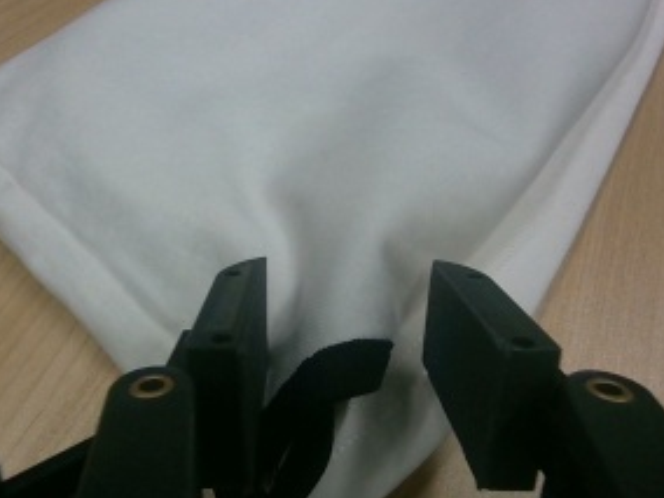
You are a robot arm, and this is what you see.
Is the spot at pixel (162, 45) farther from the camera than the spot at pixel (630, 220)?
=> Yes
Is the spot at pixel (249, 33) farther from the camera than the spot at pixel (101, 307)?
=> Yes
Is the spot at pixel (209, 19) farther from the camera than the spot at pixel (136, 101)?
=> Yes
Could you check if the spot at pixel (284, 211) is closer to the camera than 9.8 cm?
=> No
